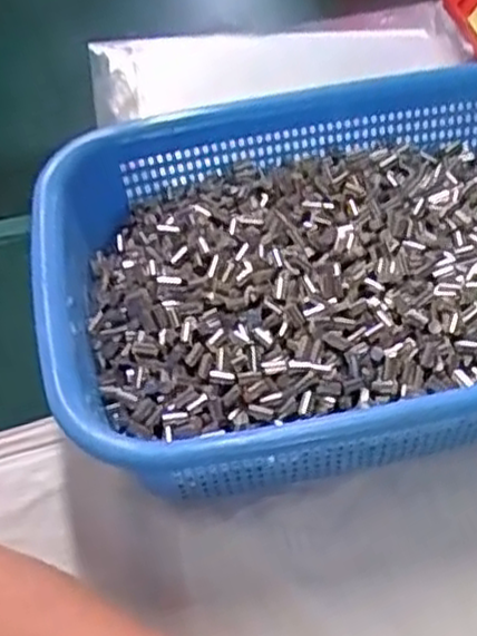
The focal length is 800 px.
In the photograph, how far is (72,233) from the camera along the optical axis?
1.344ft

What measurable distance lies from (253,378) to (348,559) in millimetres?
88

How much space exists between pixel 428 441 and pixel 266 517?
0.078 metres

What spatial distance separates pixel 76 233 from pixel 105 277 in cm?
2.6

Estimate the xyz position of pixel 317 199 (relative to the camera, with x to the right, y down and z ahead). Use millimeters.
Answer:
(40, -59, 412)

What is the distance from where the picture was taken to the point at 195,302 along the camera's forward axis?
37.3 cm

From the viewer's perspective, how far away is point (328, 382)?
13.40 inches

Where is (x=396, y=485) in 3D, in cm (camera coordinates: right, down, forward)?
(7.2, 7.6, 35.6)

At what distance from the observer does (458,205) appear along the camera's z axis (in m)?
0.402

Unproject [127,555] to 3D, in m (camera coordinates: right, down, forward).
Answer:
(-0.048, 0.103, 0.347)

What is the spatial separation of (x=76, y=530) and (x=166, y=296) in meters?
0.113

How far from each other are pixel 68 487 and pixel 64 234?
12.2cm

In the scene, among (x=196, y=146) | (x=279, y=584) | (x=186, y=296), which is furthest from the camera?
(x=196, y=146)

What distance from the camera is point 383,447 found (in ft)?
1.099

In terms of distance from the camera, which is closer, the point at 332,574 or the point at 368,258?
the point at 332,574

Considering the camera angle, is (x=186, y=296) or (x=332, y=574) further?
(x=186, y=296)

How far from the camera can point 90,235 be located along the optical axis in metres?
0.418

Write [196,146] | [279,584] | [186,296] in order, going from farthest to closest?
1. [196,146]
2. [186,296]
3. [279,584]

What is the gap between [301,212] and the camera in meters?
0.410

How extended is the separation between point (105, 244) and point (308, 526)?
18.0 centimetres

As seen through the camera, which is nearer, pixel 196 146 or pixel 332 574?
pixel 332 574

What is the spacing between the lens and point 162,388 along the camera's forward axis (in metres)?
0.353

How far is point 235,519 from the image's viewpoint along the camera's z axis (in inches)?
13.61
